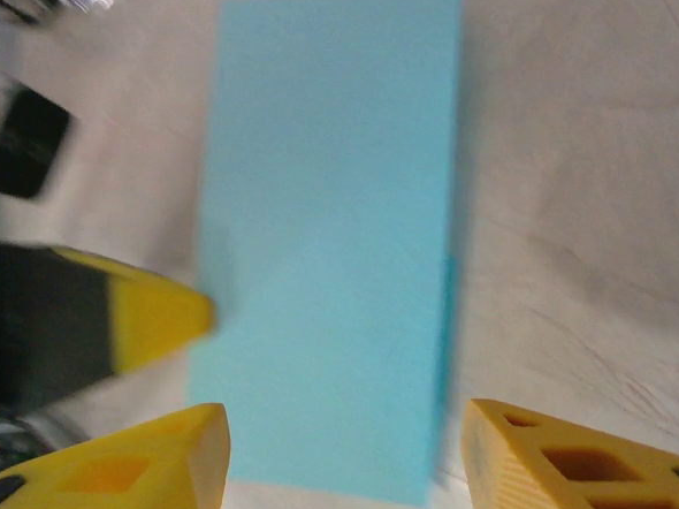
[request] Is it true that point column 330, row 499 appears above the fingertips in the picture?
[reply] no
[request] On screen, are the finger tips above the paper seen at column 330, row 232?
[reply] no
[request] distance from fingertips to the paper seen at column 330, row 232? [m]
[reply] about 0.095 m
